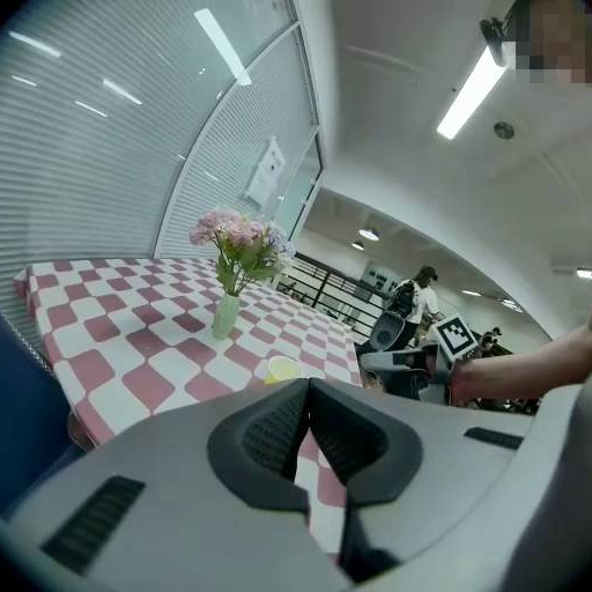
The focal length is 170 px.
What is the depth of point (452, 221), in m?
2.37
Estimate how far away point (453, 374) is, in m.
0.22
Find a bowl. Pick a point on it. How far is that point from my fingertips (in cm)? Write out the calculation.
Where the fingertips would meet: pixel (322, 374), depth ≈ 11.0 cm
Bowl: pixel (283, 368), depth ≈ 34.1 cm
Ahead = object depth − fingertip depth = 34.1 − 11.0 = 23.1 cm
Right of the fingertips ≈ -6.3 cm
Down from the fingertips ≈ 9.9 cm
Straight-line distance = √(ahead² + right² + down²) = √(23.1² + (-6.3)² + 9.9²) = 25.9 cm
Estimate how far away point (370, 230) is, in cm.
410.0
